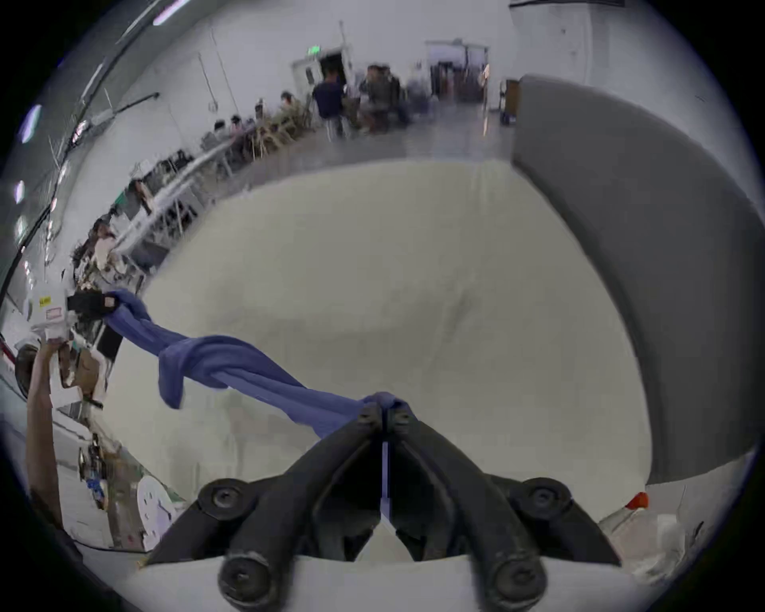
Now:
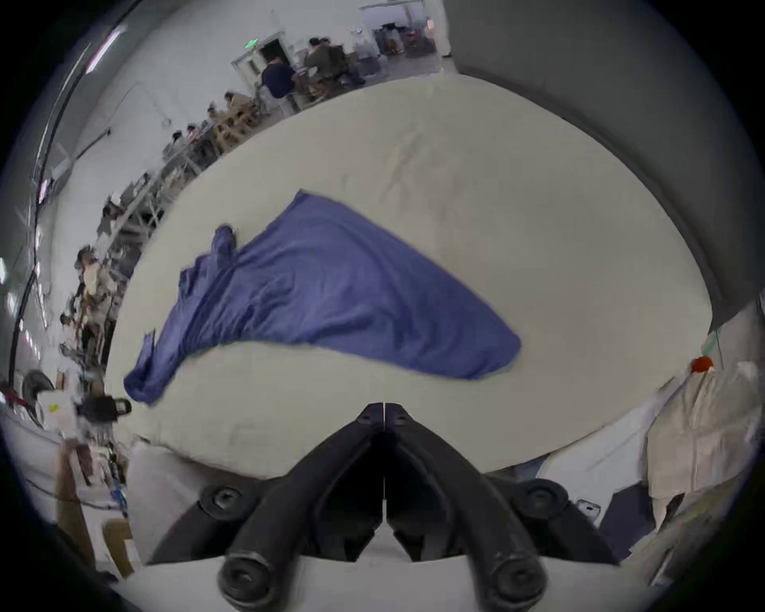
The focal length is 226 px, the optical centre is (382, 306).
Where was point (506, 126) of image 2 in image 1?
[547, 307]
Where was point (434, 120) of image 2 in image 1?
[488, 278]
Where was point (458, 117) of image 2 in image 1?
[509, 280]
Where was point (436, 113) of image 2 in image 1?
[491, 264]
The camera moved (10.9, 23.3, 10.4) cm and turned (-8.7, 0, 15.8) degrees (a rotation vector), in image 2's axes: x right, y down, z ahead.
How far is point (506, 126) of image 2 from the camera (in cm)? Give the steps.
Match in image 1: (547, 307)
Lens distortion: too large to triangulate
Depth ~ 36.2 cm
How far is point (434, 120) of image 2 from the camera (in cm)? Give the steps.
Match in image 1: (488, 278)
Lens distortion: too large to triangulate
Depth ~ 43.0 cm
